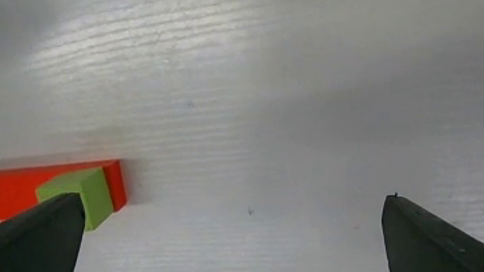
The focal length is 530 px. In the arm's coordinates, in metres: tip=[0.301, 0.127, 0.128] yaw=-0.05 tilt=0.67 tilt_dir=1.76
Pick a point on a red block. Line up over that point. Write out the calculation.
Red block: pixel (10, 187)
Spot straight below the gripper: (284, 128)
Offset right in the picture ≈ -0.143 m
Offset up in the picture ≈ -0.034 m
Picture right, in the arm's axes = (cos(yaw), sin(yaw)) = (cos(-0.05), sin(-0.05)) = (0.999, -0.050)
Picture up, in the arm's axes = (-sin(yaw), cos(yaw)) = (0.050, 0.999)
Move = offset right · picture right + offset up · picture up = -0.143 · (0.999, -0.050) + (-0.034) · (0.050, 0.999) = (-0.145, -0.027) m
New position = tip + move = (0.301, 0.127) + (-0.145, -0.027) = (0.156, 0.100) m
Length of the move = √((-0.145)² + (-0.027)²) = 0.147 m
Lined up already (within 0.02 m)? 0.147 ≥ 0.02, so no
